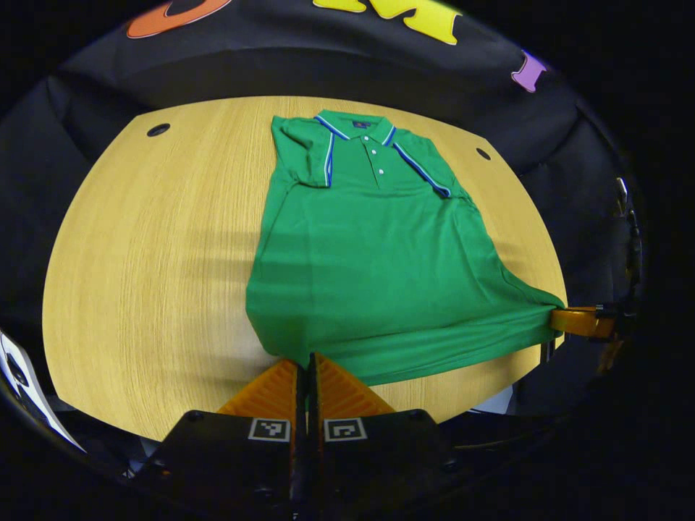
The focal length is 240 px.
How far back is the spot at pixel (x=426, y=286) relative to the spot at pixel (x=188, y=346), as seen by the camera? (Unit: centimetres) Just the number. 9.3
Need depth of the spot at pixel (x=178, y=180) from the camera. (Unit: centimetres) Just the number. 27.3
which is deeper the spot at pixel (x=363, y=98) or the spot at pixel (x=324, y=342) spot at pixel (x=363, y=98)
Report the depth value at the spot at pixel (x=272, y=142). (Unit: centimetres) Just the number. 35.2
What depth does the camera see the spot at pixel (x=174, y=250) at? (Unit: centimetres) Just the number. 22.6
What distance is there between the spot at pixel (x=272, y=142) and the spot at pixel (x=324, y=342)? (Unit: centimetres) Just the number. 37.7
